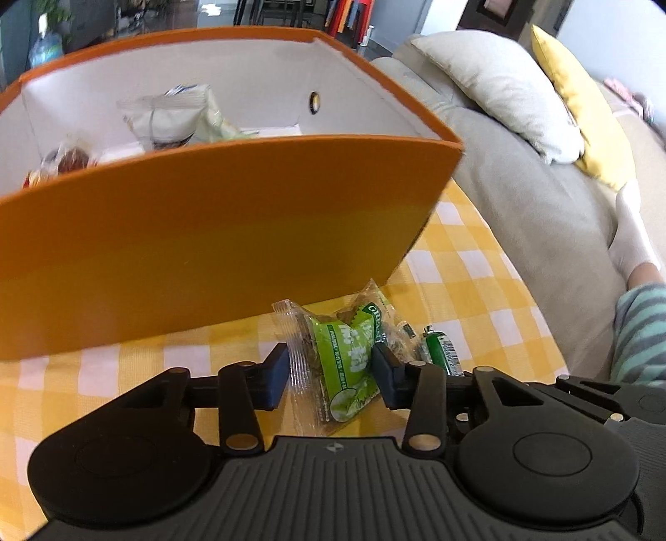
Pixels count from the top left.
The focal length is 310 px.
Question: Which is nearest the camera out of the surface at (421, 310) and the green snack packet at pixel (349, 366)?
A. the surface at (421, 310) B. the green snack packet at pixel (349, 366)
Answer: B.

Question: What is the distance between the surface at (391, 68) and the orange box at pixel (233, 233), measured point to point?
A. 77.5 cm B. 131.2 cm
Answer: A.

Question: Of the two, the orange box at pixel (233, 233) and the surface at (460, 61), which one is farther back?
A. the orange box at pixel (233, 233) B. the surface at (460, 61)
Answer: B.

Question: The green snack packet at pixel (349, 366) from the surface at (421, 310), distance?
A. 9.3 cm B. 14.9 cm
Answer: A.

